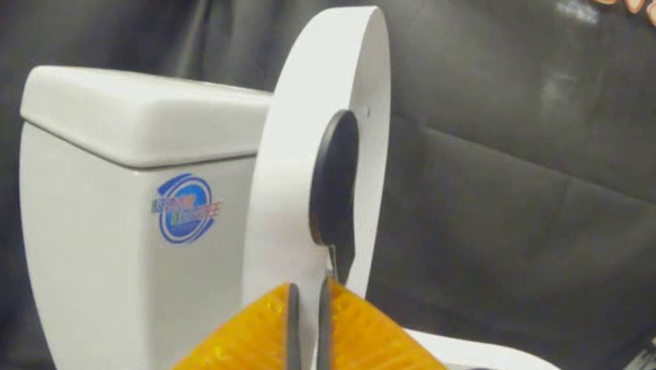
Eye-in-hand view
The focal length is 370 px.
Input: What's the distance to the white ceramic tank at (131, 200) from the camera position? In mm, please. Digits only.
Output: 141
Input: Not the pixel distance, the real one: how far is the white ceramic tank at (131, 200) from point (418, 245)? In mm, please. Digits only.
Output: 623
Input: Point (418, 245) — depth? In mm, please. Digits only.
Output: 694
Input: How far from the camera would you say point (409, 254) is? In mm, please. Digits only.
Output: 702
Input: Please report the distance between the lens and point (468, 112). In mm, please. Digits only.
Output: 632
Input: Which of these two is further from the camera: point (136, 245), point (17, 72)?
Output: point (17, 72)
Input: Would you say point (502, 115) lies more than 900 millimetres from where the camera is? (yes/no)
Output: No.
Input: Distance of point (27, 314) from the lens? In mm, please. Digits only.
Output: 398
